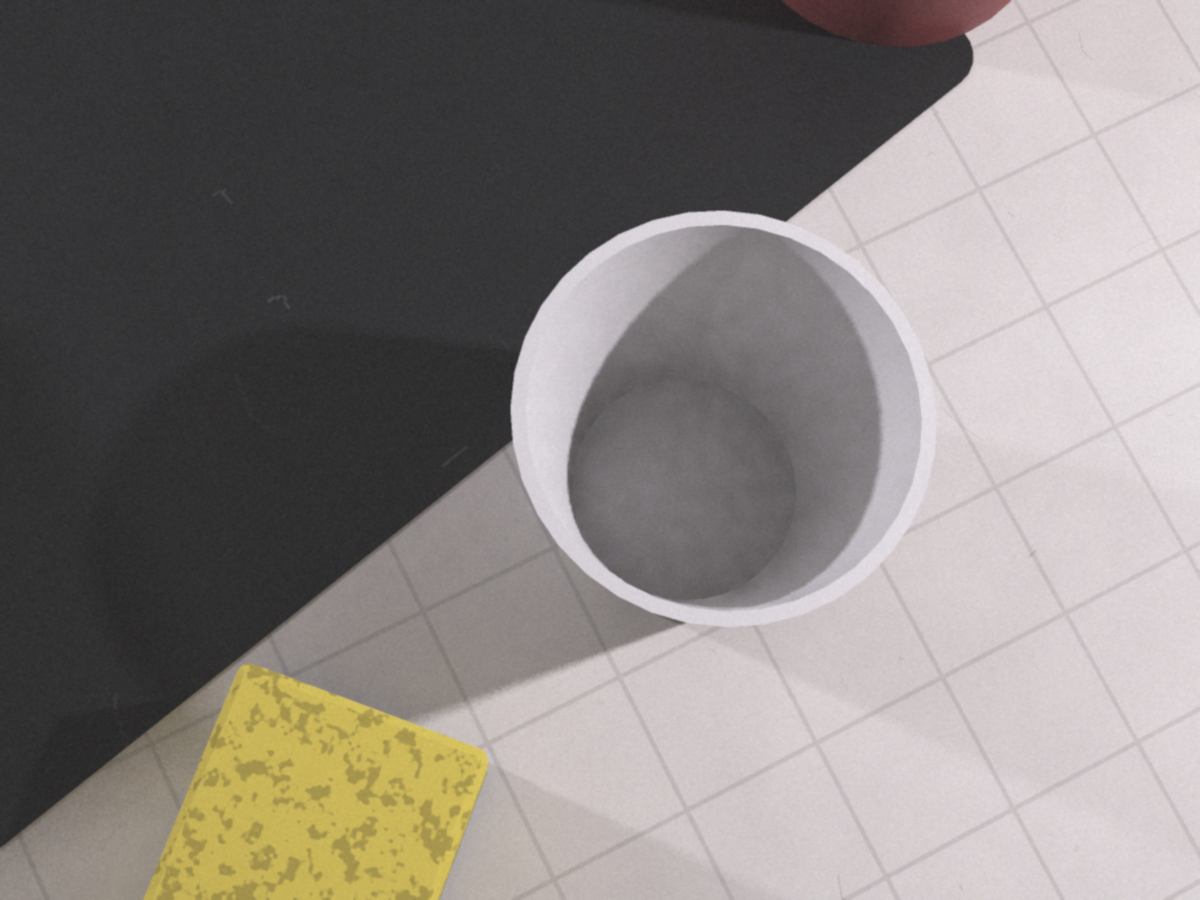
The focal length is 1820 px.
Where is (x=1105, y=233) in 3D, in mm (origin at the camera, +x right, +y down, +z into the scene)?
(128, -55, 461)

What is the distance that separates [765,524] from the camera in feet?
1.425

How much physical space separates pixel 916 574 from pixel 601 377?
9.1cm

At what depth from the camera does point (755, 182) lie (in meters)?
0.458

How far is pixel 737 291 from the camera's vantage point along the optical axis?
0.398m

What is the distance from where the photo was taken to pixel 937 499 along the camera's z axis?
443 millimetres

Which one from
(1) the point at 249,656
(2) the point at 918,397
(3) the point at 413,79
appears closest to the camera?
(2) the point at 918,397

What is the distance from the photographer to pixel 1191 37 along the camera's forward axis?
0.475 m

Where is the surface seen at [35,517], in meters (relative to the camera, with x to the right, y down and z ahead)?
(-0.132, 0.016, 0.427)

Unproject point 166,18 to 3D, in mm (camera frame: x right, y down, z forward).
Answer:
(-109, -108, 457)

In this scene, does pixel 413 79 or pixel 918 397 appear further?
pixel 413 79

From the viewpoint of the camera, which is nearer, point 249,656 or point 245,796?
point 245,796

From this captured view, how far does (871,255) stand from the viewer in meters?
0.456

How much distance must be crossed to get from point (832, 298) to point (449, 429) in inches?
4.14

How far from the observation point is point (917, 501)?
0.362 m

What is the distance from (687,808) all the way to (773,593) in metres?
0.067

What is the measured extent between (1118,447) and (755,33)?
139 mm

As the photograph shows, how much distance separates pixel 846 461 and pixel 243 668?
13.9 cm

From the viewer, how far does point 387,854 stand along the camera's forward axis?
378mm

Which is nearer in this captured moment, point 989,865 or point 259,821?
point 259,821

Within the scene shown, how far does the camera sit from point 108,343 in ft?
1.436

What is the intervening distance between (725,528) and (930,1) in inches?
5.44

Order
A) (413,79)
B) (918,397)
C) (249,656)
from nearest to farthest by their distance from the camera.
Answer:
(918,397) < (249,656) < (413,79)
